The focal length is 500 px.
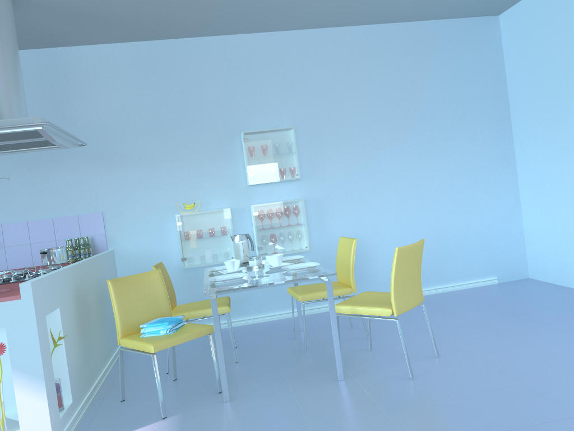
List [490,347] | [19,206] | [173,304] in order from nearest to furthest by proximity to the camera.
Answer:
1. [490,347]
2. [173,304]
3. [19,206]

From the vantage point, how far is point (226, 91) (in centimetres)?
429

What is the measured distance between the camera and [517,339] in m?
3.04

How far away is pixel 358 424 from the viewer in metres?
2.19

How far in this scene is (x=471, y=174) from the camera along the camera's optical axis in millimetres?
4646

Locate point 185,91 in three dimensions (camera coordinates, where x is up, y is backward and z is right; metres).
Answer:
(1.06, -4.23, -0.86)

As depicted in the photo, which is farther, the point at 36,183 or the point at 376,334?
the point at 36,183

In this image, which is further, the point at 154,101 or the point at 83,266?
the point at 154,101

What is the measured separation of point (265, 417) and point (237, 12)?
115 inches

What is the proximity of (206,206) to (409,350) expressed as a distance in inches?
81.8

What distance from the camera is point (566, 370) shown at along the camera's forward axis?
2479mm

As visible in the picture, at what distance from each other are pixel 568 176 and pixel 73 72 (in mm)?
4117

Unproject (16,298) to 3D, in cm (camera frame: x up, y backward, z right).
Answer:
(-36, -219, -119)

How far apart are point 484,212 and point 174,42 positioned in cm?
319

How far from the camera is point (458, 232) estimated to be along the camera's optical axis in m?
4.63

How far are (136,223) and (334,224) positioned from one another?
171cm

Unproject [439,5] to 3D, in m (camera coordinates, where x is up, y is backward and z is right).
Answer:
(1.78, -4.22, 1.29)

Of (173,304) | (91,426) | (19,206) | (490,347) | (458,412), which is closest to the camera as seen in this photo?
(458,412)

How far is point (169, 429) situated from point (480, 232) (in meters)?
3.41

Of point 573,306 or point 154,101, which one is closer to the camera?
point 573,306

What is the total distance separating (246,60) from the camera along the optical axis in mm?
4309

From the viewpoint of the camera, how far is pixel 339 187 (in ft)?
14.6

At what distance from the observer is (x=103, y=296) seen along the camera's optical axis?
355 cm
